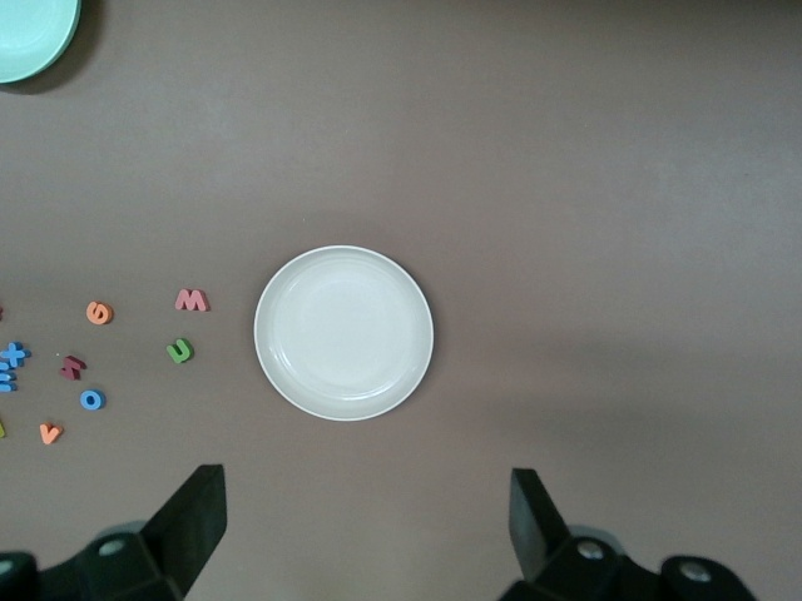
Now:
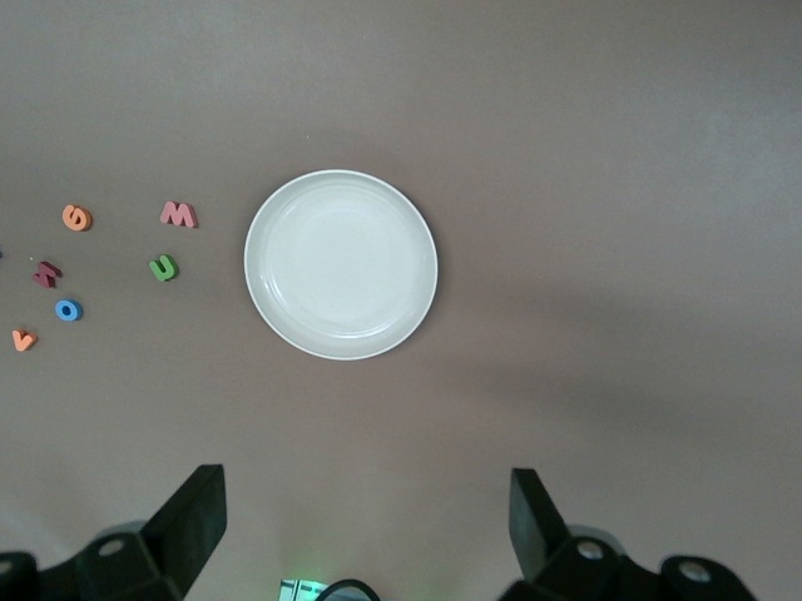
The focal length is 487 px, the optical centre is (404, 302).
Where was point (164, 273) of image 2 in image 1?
[181, 355]
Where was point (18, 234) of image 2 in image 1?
[46, 333]
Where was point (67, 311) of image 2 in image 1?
[91, 400]
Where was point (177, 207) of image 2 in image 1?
[190, 293]
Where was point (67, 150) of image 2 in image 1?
[89, 254]
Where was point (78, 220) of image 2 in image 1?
[100, 315]
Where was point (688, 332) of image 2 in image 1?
[675, 359]
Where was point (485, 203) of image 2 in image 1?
[469, 261]
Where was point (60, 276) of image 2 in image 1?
[85, 368]
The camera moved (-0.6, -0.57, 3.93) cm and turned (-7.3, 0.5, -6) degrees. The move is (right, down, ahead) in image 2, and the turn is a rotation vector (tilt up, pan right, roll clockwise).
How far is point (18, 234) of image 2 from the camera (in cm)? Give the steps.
Same point in image 1: (46, 333)
Lens distortion: small
Corrected for the turn = (46, 333) rotated by (7.3, -0.5, 6) degrees = (40, 233)
Disparity in x = 40 - 18 = 22 px
Pixels from centre = 40 - 404 = -364 px
Depth = (focal length * move right - pixels from centre * move ahead) / disparity = (487 * (-0.6) - (-364) * 3.93) / 22 = (-292.2 - (-1430.52)) / 22 = 1138.32 / 22 = 51.7 cm
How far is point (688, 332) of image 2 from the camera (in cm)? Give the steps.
Same point in image 1: (675, 359)
Lens distortion: small
Corrected for the turn = (675, 359) rotated by (7.3, -0.5, 6) degrees = (663, 324)
Disparity in x = 663 - 688 = -25 px
Pixels from centre = 663 - 404 = 259 px
Depth = (focal length * move right - pixels from centre * move ahead) / disparity = (487 * (-0.6) - 259 * 3.93) / (-25) = (-292.2 - 1017.87) / (-25) = -1310.07 / (-25) = 52.4 cm
